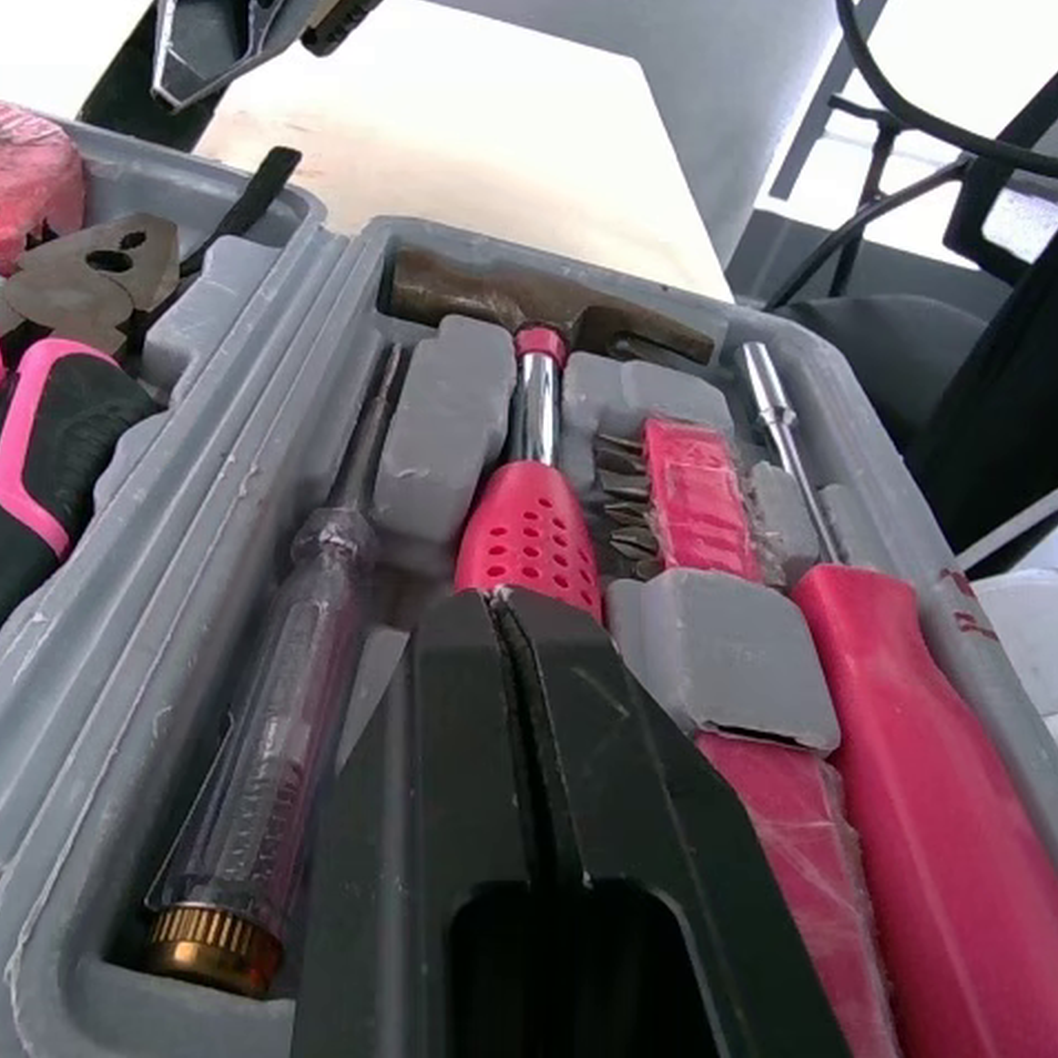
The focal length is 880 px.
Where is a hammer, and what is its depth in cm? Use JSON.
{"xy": [426, 287], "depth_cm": 18.8}
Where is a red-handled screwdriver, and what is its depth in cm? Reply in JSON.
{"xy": [526, 535], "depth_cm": 12.7}
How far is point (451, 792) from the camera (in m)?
0.062
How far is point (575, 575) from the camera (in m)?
0.123
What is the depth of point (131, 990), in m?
0.075
